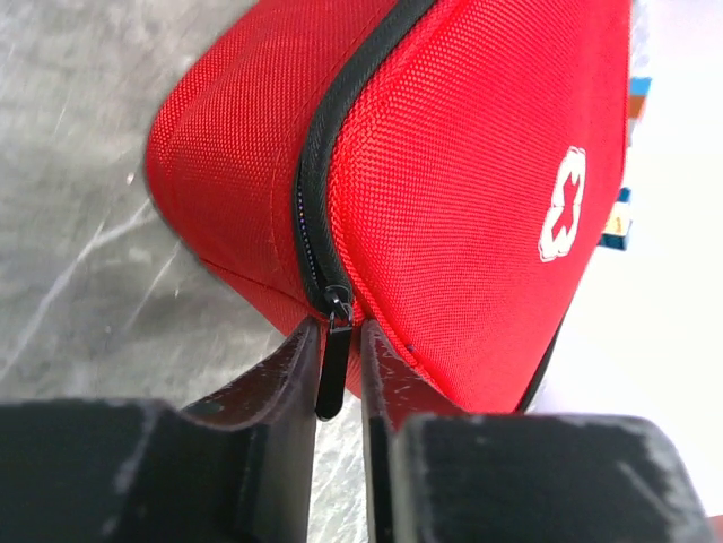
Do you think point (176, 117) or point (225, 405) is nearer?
point (225, 405)

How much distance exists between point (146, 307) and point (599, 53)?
24.3 cm

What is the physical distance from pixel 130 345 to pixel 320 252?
0.10 meters

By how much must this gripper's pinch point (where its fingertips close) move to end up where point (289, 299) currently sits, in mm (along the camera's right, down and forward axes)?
(-18, -9, 3)

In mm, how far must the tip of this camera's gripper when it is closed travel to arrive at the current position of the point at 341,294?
26

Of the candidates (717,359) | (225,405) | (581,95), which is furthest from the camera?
(717,359)

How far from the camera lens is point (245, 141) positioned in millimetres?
130

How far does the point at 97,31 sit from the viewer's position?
141 millimetres

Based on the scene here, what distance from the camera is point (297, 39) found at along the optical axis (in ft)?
0.45

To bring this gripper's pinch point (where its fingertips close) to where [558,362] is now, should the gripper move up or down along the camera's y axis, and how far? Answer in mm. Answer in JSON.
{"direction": "down", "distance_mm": 140}

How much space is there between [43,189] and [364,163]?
10.6cm

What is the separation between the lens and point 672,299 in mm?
700

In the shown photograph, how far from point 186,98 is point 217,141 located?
34 mm

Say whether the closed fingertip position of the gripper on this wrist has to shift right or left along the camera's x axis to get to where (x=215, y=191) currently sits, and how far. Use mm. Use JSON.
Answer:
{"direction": "left", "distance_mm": 40}

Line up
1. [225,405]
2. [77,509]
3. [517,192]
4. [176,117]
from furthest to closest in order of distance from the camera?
[517,192], [176,117], [225,405], [77,509]

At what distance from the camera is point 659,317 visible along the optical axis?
70.7 centimetres

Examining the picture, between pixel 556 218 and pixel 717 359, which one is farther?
pixel 717 359

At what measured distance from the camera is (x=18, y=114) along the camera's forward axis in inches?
5.16

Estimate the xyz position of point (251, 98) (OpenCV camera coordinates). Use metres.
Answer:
(-0.033, -0.053, 0.133)

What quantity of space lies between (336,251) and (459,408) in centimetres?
5.9

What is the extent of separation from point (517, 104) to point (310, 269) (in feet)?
0.34

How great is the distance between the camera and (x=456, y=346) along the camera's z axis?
179 mm

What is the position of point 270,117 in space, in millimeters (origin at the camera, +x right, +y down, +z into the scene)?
(-26, -46, 128)

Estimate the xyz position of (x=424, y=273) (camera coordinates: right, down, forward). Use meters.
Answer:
(0.021, 0.000, 0.147)

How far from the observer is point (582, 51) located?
0.20 metres

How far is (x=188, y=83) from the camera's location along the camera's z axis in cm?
15.9

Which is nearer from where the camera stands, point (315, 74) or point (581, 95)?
point (315, 74)
